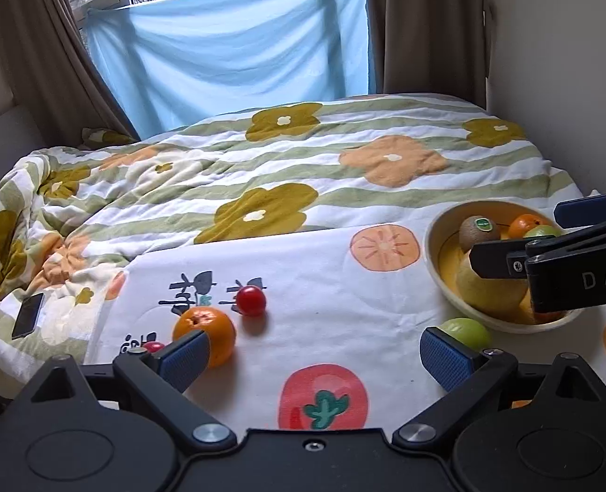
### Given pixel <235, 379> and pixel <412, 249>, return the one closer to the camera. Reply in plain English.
Comparing pixel <235, 379> and pixel <412, 249>, the smaller distance from the camera belongs to pixel <235, 379>.

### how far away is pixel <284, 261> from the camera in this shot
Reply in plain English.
The camera sees pixel <284, 261> at a depth of 41 cm.

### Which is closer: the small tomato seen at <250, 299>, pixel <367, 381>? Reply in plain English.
The small tomato seen at <250, 299> and pixel <367, 381> differ in depth, and the closer of them is pixel <367, 381>.

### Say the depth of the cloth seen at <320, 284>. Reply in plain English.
The cloth seen at <320, 284> has a depth from the camera of 37 cm.

